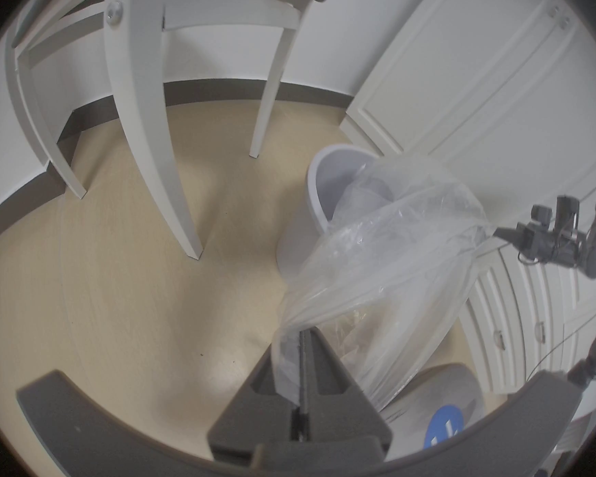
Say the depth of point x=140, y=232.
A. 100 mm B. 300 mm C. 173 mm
B. 300 mm

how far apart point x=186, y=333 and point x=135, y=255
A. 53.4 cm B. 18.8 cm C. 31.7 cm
B. 18.8 cm

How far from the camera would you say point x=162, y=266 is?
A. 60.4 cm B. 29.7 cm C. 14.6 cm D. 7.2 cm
B. 29.7 cm

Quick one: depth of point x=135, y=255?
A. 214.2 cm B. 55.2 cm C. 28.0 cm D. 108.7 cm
C. 28.0 cm

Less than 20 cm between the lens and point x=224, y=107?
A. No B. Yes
A. No

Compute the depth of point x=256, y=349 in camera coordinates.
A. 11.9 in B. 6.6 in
A. 11.9 in

